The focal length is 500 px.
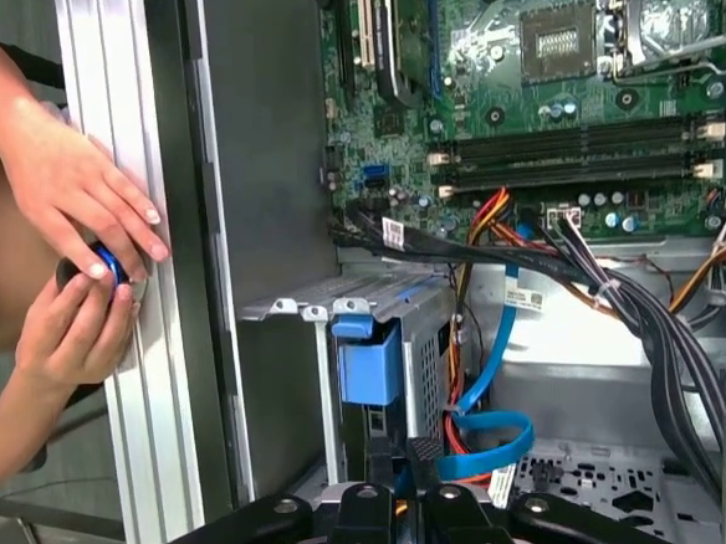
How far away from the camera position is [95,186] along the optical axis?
17.33 inches

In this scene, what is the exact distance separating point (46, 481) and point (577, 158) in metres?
2.012

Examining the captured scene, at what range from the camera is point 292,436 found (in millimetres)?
302

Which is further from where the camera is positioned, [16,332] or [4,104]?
[16,332]

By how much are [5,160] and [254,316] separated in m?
0.373

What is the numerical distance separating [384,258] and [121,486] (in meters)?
0.437

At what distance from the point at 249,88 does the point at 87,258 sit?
0.252m

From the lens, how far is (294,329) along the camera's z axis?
1.037 ft

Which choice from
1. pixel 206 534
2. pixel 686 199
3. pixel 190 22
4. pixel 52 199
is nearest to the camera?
pixel 206 534

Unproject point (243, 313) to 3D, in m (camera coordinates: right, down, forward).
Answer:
(-0.057, 0.020, 0.235)

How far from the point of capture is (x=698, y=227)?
27.5 centimetres

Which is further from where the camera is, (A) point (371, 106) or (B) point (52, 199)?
(B) point (52, 199)

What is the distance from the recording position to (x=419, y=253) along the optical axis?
274 mm

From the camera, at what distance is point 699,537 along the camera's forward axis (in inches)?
9.53

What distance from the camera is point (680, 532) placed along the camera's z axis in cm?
24.8

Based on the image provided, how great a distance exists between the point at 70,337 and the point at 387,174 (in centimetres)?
31.0

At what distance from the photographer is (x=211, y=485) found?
0.781 feet

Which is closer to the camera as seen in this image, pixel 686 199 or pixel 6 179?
pixel 686 199

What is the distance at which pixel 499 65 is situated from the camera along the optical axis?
1.004ft

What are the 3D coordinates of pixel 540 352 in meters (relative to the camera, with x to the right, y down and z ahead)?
(0.122, 0.055, 0.338)

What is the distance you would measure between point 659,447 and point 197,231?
12.33 inches

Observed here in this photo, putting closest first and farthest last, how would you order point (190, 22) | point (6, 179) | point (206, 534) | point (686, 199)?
point (206, 534) → point (190, 22) → point (686, 199) → point (6, 179)

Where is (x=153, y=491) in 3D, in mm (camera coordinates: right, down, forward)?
(-219, 229, 514)
